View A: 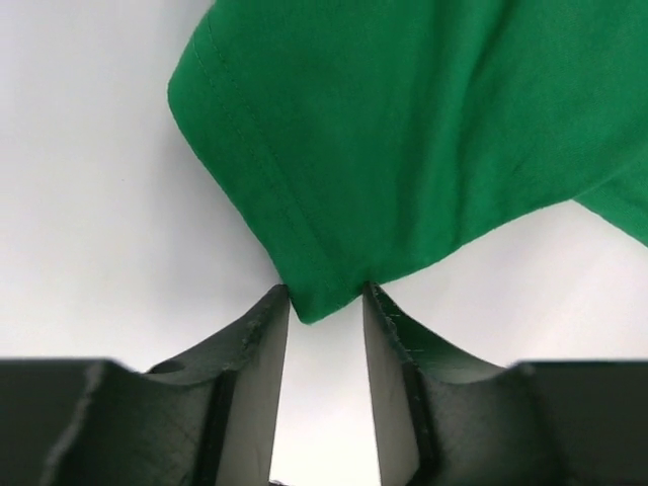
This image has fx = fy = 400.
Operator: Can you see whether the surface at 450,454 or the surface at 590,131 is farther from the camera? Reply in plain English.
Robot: As for the surface at 450,454 and the surface at 590,131, the farther away is the surface at 590,131.
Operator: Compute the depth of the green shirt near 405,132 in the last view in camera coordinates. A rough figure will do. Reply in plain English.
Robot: The z-distance from the camera to the green shirt near 405,132 in the last view is 139 millimetres.
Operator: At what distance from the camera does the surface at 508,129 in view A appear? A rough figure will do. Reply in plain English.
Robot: Judging by eye, the surface at 508,129 in view A is 138 millimetres from the camera.
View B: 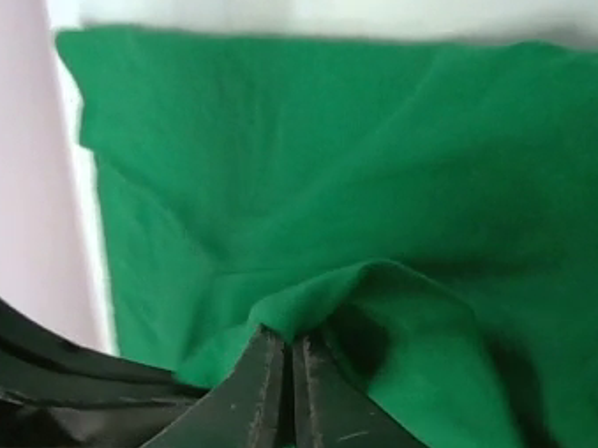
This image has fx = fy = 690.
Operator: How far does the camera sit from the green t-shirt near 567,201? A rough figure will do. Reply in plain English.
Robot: The green t-shirt near 567,201 lies at roughly 173 millimetres from the camera.
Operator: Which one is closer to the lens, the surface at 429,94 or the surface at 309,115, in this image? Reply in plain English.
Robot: Between the surface at 309,115 and the surface at 429,94, the nearer to the camera turns out to be the surface at 429,94.
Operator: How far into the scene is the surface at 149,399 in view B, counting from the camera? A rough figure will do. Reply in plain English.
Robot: From where the picture was taken, the surface at 149,399 in view B is about 250 millimetres away.
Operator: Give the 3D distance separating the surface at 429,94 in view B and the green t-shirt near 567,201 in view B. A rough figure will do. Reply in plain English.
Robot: Measured point to point, the surface at 429,94 in view B and the green t-shirt near 567,201 in view B are 54 millimetres apart.
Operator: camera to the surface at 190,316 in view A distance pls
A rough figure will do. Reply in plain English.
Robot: The range from the camera to the surface at 190,316 in view A is 157 millimetres.
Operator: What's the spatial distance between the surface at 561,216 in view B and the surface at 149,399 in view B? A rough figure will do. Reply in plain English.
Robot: The distance of the surface at 561,216 in view B from the surface at 149,399 in view B is about 162 millimetres.
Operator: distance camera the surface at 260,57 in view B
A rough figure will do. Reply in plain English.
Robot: Relative to the camera, the surface at 260,57 in view B sits at a depth of 300 millimetres.
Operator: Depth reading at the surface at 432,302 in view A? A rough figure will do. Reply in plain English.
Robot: In camera coordinates, the surface at 432,302 in view A has a depth of 164 millimetres.
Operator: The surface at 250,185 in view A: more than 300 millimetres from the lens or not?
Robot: Nope.
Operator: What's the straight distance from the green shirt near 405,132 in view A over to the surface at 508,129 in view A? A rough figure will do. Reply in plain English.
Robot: From the green shirt near 405,132 in view A to the surface at 508,129 in view A it is 36 millimetres.
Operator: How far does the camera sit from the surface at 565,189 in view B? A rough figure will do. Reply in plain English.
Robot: The photo places the surface at 565,189 in view B at a depth of 172 millimetres.
